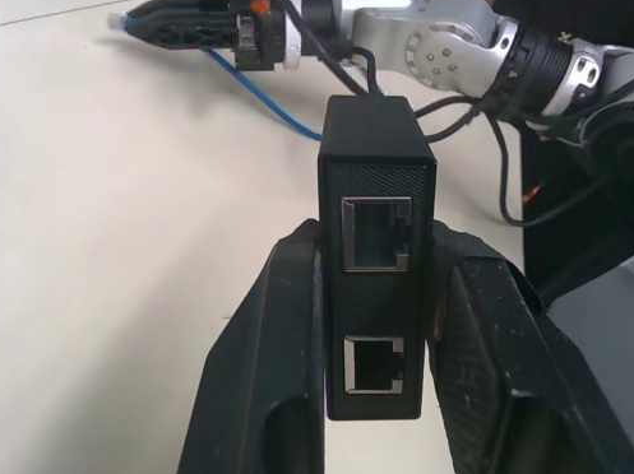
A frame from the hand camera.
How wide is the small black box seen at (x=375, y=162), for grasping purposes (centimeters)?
Around 1.7 cm across.

